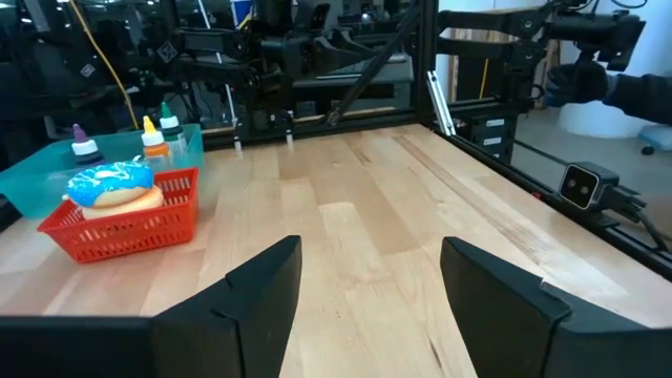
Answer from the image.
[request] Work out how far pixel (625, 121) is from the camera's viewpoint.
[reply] Maybe 281.0 centimetres.
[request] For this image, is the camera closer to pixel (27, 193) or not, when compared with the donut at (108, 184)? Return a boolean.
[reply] false
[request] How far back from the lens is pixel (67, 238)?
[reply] Somewhere near 36.0 centimetres.
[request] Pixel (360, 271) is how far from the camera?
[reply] About 34.2 centimetres.
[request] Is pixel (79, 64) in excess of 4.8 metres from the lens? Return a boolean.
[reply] false
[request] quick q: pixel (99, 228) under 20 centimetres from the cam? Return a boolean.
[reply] false
